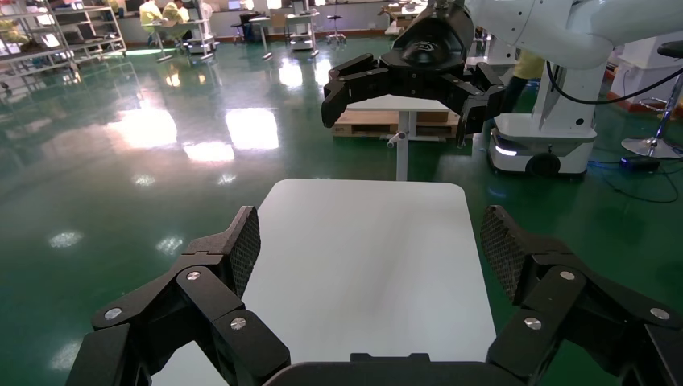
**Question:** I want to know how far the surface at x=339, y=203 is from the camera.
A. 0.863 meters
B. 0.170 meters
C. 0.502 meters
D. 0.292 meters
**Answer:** A.

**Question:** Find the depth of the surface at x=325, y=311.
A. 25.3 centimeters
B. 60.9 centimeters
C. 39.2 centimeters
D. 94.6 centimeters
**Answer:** B.

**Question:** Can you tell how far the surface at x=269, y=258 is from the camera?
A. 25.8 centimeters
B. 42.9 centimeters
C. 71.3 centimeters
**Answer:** C.

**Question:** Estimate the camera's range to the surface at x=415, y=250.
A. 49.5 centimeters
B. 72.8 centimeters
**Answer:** B.

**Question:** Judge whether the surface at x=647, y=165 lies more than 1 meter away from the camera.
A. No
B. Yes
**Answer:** B.

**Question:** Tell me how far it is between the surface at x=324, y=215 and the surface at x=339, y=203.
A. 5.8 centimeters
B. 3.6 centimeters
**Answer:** A.

